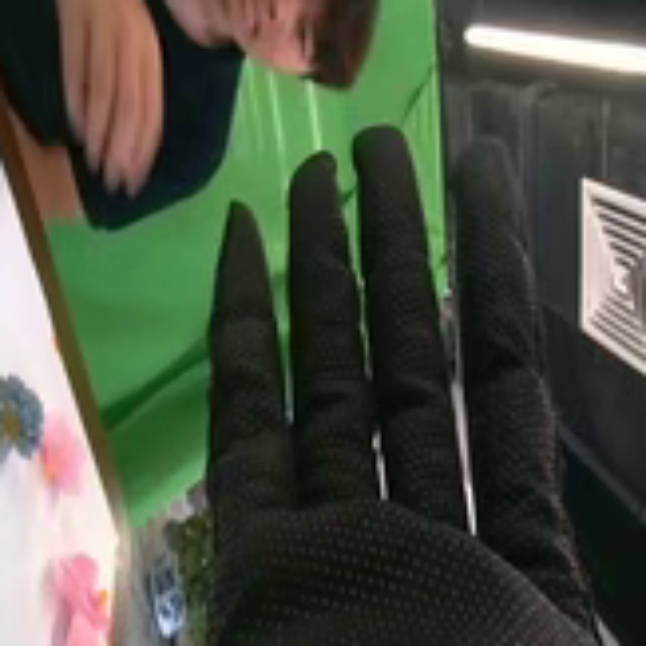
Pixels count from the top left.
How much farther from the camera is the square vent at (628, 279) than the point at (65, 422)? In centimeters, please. 143.8 centimeters
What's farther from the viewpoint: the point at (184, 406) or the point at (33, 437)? the point at (184, 406)
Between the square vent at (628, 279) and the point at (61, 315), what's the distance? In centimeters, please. 212.6 centimeters
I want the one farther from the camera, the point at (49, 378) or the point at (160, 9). the point at (160, 9)
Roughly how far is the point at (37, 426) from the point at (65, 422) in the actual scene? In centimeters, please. 10.1 centimeters
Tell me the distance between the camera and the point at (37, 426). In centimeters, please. 32.3 centimeters
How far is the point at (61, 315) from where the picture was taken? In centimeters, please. 46.7 centimeters
